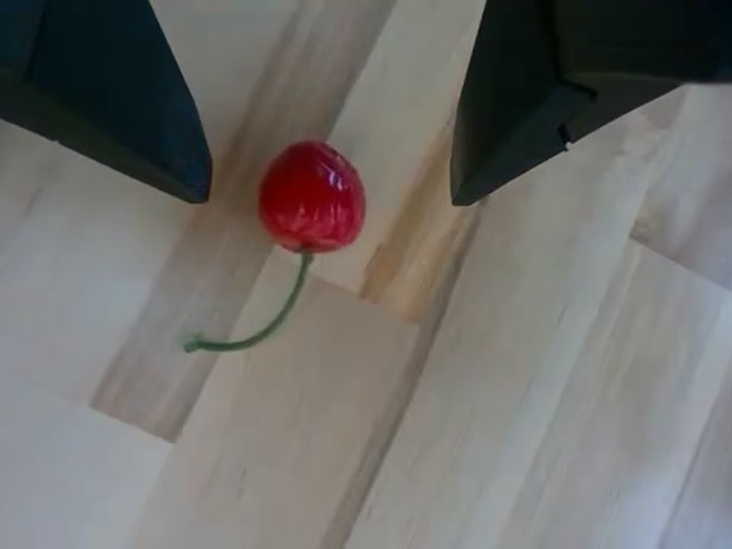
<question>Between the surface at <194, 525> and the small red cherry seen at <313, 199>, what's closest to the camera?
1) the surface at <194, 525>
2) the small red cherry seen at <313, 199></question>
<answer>2)</answer>
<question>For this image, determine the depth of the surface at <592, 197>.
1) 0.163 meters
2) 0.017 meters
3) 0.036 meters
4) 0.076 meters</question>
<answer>1)</answer>
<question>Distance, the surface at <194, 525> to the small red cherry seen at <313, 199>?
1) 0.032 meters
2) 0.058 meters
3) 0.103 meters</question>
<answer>3)</answer>
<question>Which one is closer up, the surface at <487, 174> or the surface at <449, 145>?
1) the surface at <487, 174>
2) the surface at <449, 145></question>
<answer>1)</answer>
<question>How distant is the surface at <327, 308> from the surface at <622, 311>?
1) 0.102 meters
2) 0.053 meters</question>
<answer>1)</answer>
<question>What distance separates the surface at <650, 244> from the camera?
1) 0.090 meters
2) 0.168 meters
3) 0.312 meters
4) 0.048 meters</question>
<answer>2)</answer>
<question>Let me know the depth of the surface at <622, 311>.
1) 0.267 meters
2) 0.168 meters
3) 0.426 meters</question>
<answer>2)</answer>
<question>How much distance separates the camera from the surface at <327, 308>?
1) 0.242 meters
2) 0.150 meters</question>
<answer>2)</answer>
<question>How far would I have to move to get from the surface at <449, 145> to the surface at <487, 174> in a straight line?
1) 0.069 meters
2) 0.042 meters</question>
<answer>1)</answer>
